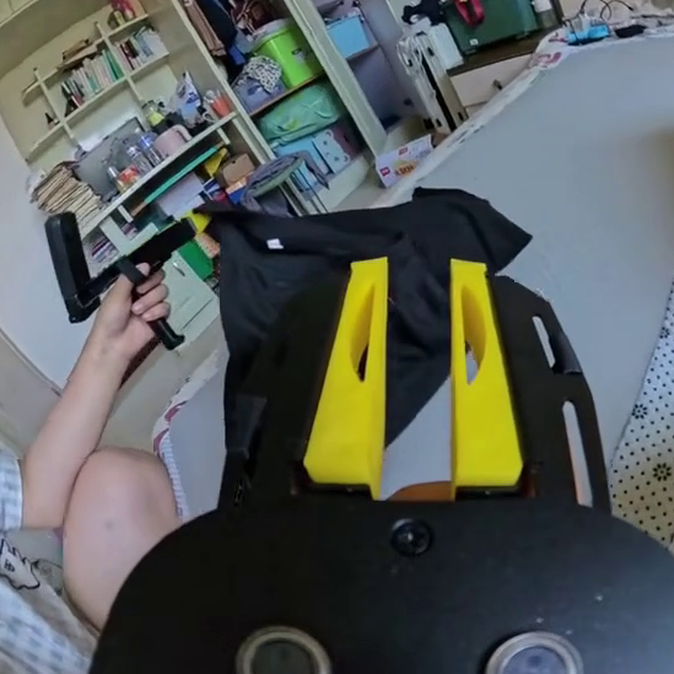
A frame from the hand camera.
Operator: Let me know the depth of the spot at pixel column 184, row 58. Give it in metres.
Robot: 2.53
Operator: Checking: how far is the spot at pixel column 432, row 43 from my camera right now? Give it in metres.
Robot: 2.00
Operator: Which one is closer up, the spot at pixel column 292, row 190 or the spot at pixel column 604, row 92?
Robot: spot at pixel column 604, row 92
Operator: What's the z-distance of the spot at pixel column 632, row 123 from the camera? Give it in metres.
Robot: 0.47
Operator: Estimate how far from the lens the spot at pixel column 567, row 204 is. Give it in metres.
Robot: 0.46
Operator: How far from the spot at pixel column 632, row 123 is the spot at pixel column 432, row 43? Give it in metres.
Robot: 2.39
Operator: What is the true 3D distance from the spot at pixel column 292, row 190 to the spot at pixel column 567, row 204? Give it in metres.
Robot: 2.91
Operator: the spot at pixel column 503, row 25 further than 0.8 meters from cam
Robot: yes
